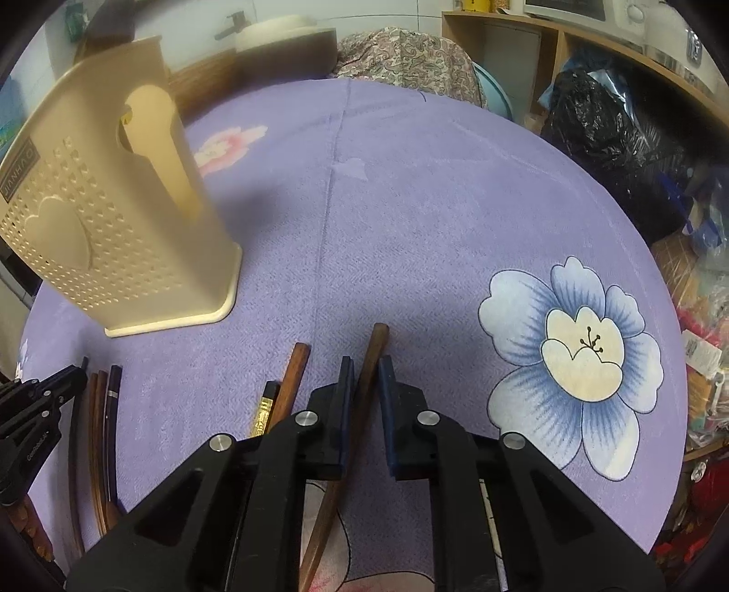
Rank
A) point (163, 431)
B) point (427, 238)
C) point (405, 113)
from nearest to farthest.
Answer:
point (163, 431)
point (427, 238)
point (405, 113)

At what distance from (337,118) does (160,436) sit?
0.351 metres

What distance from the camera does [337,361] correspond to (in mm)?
133

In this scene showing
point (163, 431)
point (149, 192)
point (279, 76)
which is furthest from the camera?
point (279, 76)

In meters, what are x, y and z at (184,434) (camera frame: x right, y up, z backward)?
(-0.097, -0.075, -0.113)

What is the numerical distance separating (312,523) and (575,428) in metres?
0.132

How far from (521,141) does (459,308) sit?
23.9 centimetres

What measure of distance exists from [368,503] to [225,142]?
0.403 meters

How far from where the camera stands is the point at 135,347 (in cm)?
14.4

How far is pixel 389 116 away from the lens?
11.17 inches

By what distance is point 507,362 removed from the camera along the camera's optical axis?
4.86 inches

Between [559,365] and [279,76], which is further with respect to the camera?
[279,76]

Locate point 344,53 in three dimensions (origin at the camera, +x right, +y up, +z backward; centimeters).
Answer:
(-5.5, 62.5, -52.8)

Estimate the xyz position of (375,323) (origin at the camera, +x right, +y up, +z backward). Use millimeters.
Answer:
(5, -15, -142)

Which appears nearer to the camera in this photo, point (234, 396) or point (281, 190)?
point (234, 396)

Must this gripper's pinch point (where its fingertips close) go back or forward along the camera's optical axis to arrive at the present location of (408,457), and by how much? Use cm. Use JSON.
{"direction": "back", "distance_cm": 6.8}

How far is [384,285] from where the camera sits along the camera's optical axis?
0.154m

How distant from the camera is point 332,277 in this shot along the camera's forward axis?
0.160 meters

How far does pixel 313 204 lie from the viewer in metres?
0.200

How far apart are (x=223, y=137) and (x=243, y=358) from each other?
1.118 ft

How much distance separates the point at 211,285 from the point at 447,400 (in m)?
0.135

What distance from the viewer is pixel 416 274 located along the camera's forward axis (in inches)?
6.18

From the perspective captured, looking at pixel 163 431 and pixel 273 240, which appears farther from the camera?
pixel 273 240

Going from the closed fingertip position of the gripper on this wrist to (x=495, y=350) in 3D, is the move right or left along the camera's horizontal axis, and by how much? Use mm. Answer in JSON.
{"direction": "right", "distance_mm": 64}

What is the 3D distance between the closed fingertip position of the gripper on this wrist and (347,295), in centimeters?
4.4

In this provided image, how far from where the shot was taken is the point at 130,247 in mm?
93

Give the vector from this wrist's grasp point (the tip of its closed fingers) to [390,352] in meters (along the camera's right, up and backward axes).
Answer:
(0.011, 0.008, -0.004)
